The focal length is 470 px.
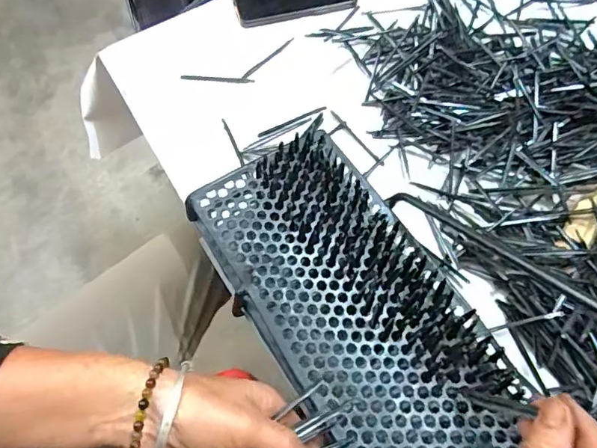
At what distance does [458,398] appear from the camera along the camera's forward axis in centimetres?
34.8

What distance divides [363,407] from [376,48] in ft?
1.41

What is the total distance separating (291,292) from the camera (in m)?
0.37

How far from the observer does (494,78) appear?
53.0cm

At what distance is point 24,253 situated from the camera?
113.3 cm

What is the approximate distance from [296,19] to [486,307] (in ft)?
1.40

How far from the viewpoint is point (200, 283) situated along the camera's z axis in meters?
0.56

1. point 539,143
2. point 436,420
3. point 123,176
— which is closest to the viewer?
point 436,420

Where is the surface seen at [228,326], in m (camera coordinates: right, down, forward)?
(-0.095, 0.138, 0.645)

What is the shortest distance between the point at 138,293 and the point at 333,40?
0.40 m

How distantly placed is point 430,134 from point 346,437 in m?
0.33

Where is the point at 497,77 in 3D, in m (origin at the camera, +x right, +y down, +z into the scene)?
(0.231, -0.171, 0.528)

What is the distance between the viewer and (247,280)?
0.38 m

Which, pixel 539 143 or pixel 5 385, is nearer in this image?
pixel 5 385

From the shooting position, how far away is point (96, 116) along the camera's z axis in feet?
2.17

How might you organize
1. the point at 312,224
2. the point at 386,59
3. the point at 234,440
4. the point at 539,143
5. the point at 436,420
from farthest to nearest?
the point at 386,59, the point at 539,143, the point at 312,224, the point at 436,420, the point at 234,440

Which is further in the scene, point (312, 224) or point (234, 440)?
point (312, 224)

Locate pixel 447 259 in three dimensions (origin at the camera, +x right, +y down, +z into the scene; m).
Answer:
(0.150, 0.035, 0.471)

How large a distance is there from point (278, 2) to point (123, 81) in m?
0.23

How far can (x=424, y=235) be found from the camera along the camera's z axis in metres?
0.47

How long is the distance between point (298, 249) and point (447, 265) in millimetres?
166

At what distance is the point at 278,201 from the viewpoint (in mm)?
402
